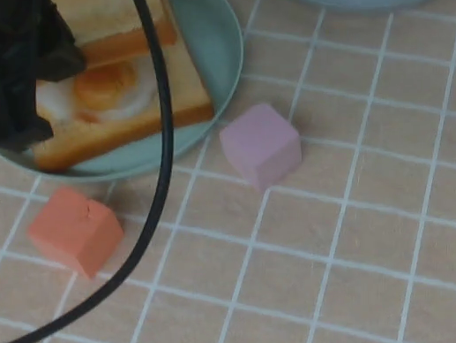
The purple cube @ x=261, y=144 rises 3.5 centimeters from the table.
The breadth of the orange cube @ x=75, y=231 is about 4.8 centimeters.
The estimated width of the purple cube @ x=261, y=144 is 4.3 centimeters.
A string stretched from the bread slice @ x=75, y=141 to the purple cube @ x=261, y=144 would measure 11.9 centimeters.
